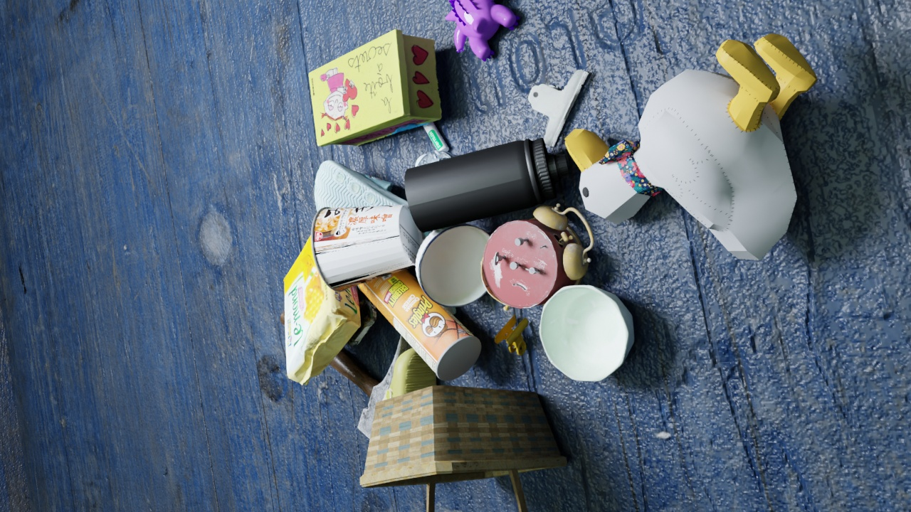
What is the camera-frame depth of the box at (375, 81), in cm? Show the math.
Edge pixels: (309, 87), (438, 87)
Real size parallel to the image plane ≈ 19.1 cm
Size in pixels = 438 - 309 = 129 px
Focal length ≈ 650 px
Depth = focal length * real size / size in pixels = 650 * 19.1 / 129 = 96.2 cm
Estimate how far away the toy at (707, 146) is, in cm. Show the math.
Edge pixels: (567, 146), (785, 146)
Real size parallel to the image plane ≈ 22.6 cm
Size in pixels = 785 - 567 = 218 px
Depth = focal length * real size / size in pixels = 650 * 22.6 / 218 = 67.4 cm
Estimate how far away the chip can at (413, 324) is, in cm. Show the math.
Edge pixels: (378, 276), (464, 373)
Real size parallel to the image plane ≈ 18.8 cm
Size in pixels = sqrt((464 - 378)^2 + (373 - 276)^2) = 130 px
Depth = focal length * real size / size in pixels = 650 * 18.8 / 130 = 94.0 cm
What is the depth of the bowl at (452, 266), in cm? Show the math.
Edge pixels: (452, 227), (452, 307)
Real size parallel to the image plane ≈ 11.1 cm
Size in pixels = 307 - 227 = 80 px
Depth = focal length * real size / size in pixels = 650 * 11.1 / 80 = 90.2 cm
